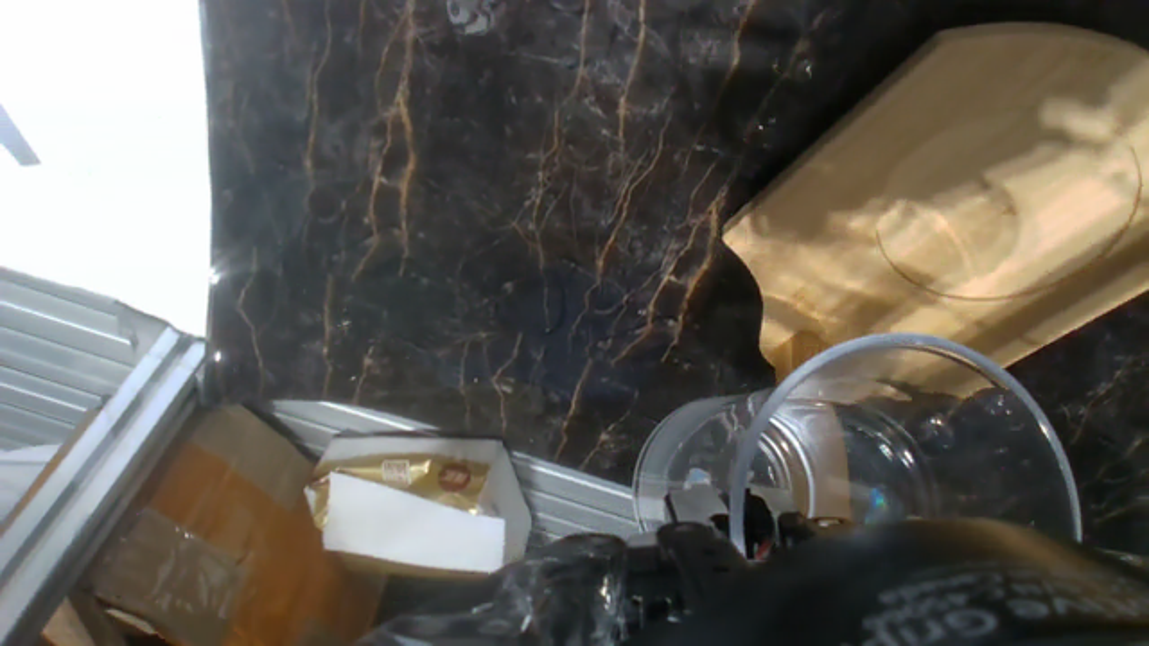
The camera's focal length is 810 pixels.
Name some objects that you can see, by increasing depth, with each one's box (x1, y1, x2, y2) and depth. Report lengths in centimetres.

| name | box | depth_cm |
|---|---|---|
| wooden cutting board | [724, 23, 1149, 379] | 33.3 |
| cardboard box | [90, 407, 382, 646] | 47.9 |
| cardboard box | [312, 432, 531, 576] | 50.3 |

